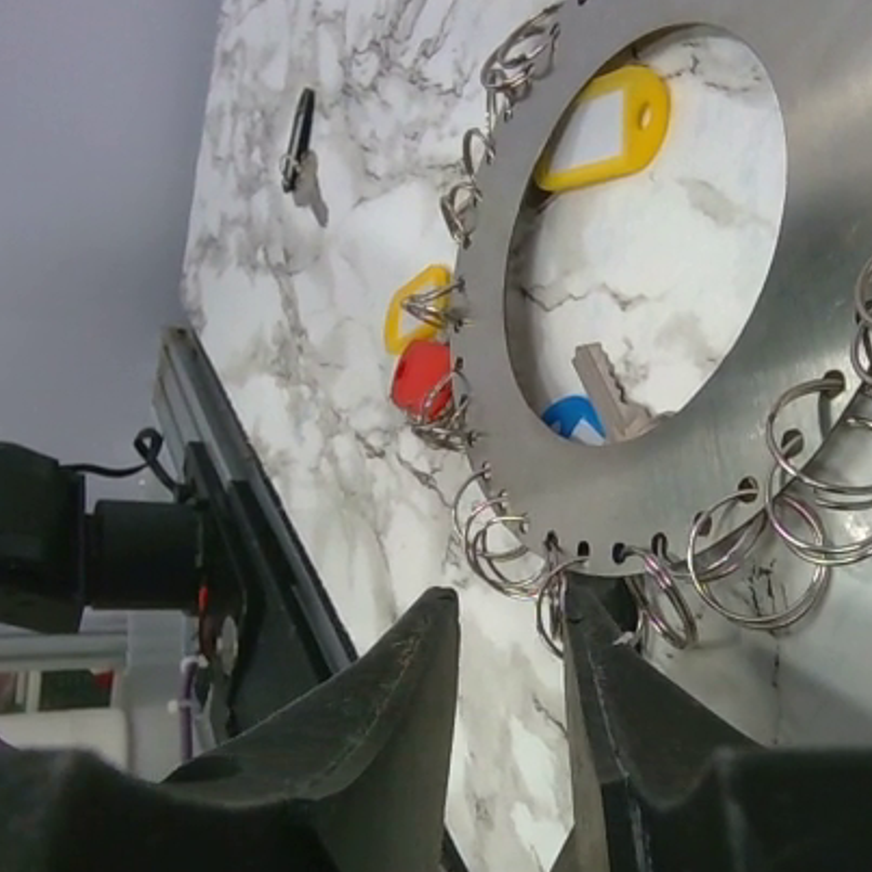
the silver key at x=626, y=418 distance (gripper tips) ... 5.5 cm
gripper lateral delta to the yellow tag at x=611, y=135 ... Right 2.3 cm
the blue tag at x=572, y=418 left or right of hand ... Right
